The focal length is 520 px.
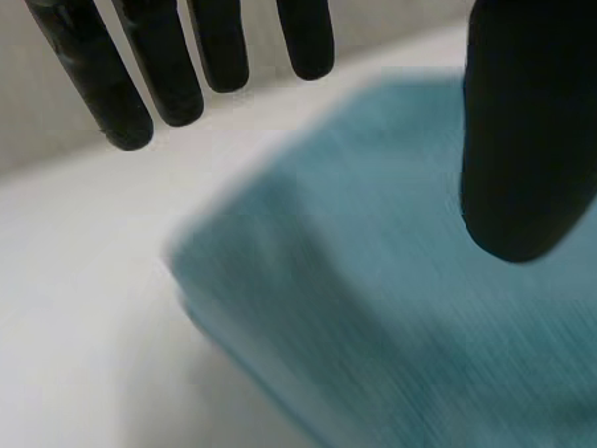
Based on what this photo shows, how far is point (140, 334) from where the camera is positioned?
310mm

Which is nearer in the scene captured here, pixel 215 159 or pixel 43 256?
pixel 43 256

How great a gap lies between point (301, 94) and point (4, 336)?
455 millimetres

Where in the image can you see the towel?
(469,367)

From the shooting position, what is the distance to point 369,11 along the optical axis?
74.2 cm

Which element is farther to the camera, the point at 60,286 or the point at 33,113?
the point at 33,113

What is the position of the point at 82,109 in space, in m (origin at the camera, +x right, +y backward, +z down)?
(-0.283, -0.671, -0.150)

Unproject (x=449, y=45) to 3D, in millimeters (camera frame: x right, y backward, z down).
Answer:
(212, -715, -250)

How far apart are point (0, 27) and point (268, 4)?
0.333m

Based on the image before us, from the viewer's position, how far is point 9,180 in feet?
2.171

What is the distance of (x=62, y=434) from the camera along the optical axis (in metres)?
0.256

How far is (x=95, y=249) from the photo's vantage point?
43.1cm

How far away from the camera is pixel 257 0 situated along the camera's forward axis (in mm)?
686

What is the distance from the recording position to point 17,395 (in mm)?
291

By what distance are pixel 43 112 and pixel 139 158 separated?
0.164 meters

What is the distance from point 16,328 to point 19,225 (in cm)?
20.0

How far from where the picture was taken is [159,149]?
62.0cm

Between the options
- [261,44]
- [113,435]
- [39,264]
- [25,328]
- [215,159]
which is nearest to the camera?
[113,435]
